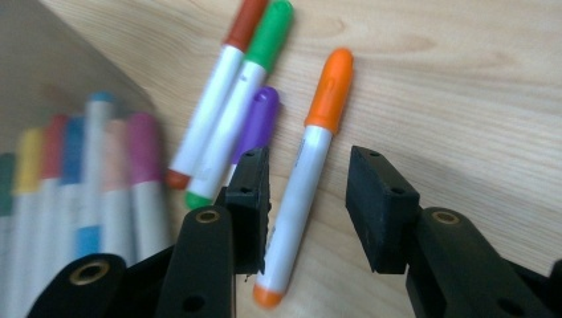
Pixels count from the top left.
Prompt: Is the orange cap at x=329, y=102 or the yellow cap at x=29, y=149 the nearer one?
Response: orange cap

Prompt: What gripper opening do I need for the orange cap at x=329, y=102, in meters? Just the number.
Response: 0.016

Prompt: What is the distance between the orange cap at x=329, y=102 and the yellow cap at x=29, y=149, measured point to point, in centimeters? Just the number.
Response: 19.3

